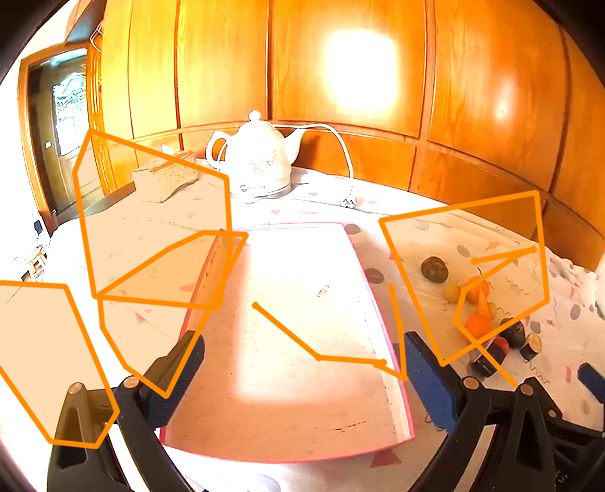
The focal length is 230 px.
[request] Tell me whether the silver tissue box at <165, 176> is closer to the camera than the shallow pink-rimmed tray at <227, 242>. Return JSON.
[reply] {"answer": false}
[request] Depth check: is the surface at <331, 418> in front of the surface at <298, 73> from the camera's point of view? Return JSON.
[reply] {"answer": true}
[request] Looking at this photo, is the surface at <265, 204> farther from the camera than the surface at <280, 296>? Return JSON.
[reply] {"answer": true}
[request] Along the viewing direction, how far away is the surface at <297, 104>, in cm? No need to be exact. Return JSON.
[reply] {"answer_cm": 47}
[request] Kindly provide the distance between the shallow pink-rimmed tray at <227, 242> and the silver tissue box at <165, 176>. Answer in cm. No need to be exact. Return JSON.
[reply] {"answer_cm": 34}
